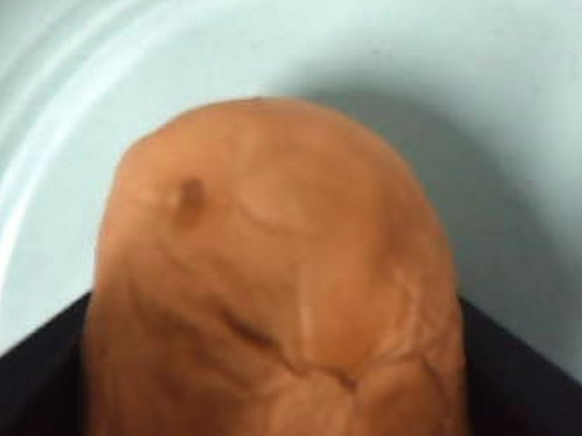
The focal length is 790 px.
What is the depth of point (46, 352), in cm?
10.1
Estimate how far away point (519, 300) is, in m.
0.129
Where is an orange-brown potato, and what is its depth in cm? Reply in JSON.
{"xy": [276, 356], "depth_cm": 8.7}
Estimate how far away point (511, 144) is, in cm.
13.1
